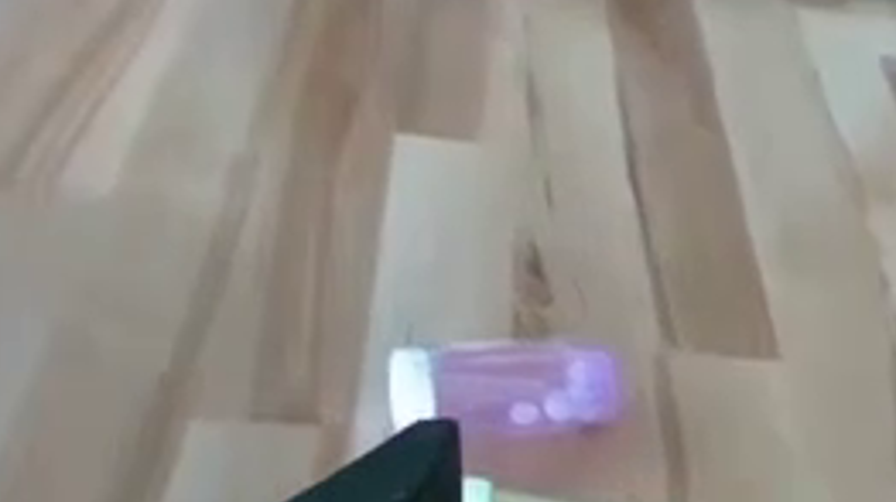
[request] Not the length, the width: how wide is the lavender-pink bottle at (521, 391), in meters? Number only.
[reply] 0.026
